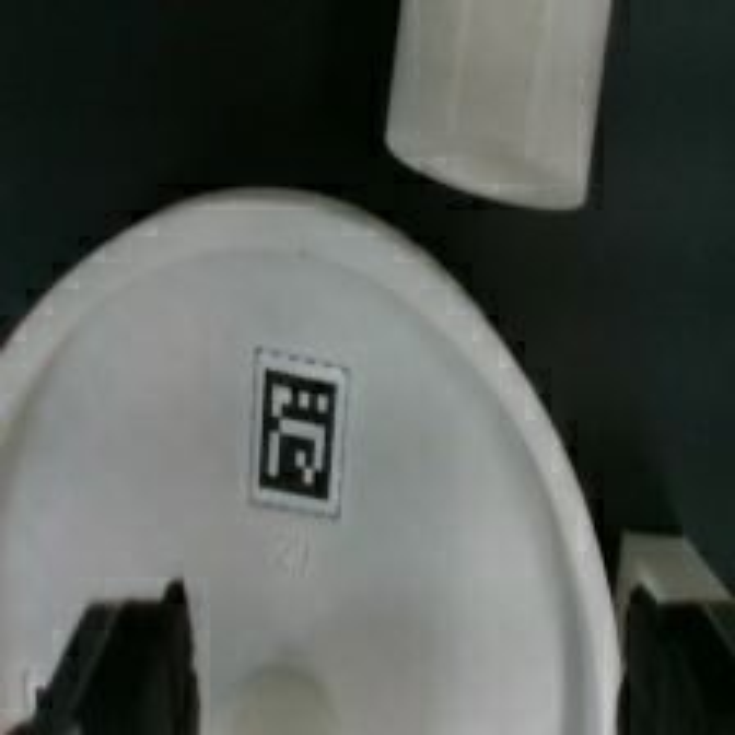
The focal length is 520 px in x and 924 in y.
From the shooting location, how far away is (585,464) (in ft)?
0.502

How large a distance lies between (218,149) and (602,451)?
118 millimetres

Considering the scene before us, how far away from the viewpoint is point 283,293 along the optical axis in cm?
13.7

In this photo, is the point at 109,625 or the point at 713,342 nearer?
the point at 109,625

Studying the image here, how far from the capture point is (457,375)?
141 millimetres

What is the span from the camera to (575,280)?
0.475 ft

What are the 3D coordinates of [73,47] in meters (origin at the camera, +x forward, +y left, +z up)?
(0.130, 0.075, 0.044)

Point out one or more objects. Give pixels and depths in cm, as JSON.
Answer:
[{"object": "post", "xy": [500, 93], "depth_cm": 10.0}, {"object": "disc", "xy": [198, 362], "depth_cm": 13.9}]

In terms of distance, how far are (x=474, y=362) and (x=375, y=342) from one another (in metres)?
0.027

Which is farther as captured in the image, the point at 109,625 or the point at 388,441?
the point at 388,441

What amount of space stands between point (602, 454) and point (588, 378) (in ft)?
0.046

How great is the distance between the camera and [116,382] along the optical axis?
13.9cm

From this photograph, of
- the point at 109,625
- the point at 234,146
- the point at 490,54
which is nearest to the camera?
the point at 109,625

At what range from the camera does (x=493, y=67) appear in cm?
9.9

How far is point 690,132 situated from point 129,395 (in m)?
0.156

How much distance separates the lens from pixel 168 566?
0.484 feet

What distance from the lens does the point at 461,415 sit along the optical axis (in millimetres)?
143

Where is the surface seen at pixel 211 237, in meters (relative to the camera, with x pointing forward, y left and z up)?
(0.123, 0.038, 0.016)
